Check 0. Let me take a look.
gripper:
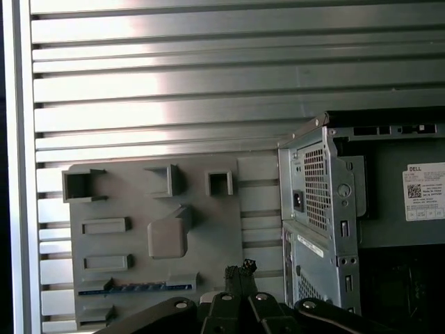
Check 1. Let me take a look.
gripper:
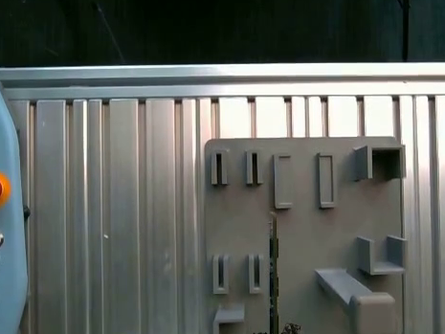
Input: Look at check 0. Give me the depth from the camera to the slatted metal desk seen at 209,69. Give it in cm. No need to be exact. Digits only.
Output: 37
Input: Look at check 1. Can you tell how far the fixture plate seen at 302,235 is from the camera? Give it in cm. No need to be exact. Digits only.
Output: 39
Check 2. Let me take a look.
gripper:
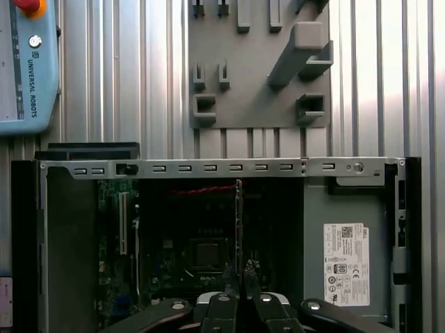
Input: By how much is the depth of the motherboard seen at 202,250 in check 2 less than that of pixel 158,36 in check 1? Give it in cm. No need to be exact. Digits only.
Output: 90
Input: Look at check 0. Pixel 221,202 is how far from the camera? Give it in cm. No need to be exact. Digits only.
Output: 36
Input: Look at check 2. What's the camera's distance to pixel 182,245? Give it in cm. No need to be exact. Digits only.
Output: 39
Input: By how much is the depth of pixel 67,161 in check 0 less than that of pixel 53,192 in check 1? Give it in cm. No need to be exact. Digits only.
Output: 6
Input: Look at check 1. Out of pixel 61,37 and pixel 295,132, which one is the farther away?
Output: pixel 61,37
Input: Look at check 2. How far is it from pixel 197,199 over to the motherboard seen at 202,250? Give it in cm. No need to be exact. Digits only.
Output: 7
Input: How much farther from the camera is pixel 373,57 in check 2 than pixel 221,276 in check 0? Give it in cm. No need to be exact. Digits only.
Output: 6
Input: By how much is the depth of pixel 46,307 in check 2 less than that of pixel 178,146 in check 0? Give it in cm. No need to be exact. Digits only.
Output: 12
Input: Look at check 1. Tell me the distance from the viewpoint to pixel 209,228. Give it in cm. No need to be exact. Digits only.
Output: 40
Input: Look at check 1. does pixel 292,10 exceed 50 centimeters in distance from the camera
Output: yes
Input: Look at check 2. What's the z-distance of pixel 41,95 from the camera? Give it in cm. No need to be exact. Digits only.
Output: 37
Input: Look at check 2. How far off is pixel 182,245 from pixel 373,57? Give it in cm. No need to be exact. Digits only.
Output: 40
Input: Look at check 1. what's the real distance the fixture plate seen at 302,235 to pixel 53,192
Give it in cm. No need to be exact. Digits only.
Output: 27
